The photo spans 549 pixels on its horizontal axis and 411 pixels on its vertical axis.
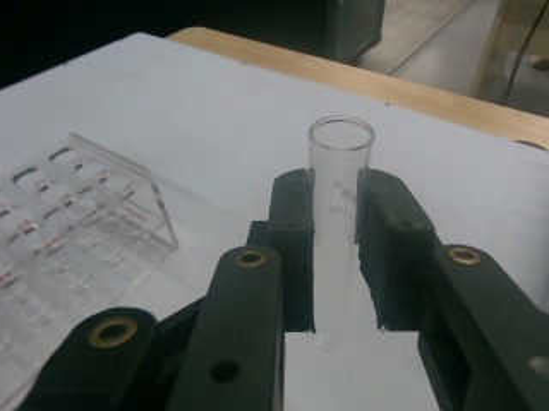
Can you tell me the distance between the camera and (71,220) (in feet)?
0.69

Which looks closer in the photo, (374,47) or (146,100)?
(146,100)

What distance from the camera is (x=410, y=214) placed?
0.08 metres

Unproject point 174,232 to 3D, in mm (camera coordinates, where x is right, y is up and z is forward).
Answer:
(-70, -19, 270)

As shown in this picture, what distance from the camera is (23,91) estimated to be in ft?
1.52

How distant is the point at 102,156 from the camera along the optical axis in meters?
0.24

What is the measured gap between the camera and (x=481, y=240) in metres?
0.26

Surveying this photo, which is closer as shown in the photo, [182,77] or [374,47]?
[182,77]

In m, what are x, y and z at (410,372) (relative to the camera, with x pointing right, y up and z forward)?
(0.078, -0.095, 0.205)

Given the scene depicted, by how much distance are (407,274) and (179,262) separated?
21.9cm

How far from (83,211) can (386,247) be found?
190 mm

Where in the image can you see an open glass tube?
(340, 172)

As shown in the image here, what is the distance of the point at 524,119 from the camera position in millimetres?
404

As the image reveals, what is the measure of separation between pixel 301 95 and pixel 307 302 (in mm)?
377

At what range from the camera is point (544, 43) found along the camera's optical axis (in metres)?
1.17

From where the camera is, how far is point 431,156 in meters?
0.34

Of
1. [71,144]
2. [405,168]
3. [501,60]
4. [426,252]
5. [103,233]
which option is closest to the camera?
[426,252]

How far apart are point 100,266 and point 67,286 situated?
2.0cm
